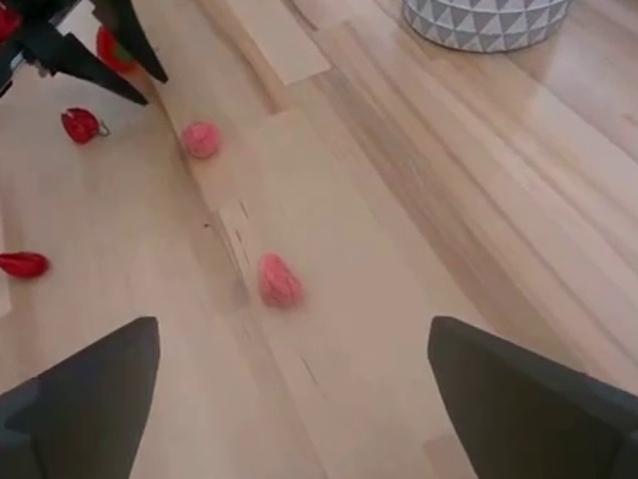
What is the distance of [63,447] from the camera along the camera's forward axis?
5.9cm

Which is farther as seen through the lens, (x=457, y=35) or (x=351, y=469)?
(x=457, y=35)

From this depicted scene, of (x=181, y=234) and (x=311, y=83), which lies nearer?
(x=181, y=234)

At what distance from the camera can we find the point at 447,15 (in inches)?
14.31

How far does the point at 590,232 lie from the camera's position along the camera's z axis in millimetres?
292

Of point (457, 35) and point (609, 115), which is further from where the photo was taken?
point (457, 35)

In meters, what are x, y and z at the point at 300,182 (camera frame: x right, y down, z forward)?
(-0.013, -0.038, 0.317)

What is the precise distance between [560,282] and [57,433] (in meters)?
0.273

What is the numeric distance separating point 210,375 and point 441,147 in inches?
8.31

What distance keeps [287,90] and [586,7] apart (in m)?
0.249

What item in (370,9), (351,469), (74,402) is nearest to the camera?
(74,402)

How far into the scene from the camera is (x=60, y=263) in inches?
11.22

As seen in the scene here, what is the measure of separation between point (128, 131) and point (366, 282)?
0.217 meters

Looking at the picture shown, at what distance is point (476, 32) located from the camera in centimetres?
36.4

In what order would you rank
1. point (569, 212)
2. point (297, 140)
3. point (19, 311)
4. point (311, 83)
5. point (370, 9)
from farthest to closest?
point (370, 9) > point (311, 83) > point (297, 140) > point (569, 212) > point (19, 311)

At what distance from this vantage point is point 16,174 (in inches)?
12.90

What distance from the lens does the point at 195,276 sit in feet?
0.915

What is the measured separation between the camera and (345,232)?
294mm

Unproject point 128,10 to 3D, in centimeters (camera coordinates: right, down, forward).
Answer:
(-13.6, -16.3, 32.2)

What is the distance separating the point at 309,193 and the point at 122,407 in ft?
0.793

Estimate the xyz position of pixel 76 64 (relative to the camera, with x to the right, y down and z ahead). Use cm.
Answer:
(-16.6, -12.0, 30.4)

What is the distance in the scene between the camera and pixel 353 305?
26.8cm

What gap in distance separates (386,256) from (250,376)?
0.347 ft
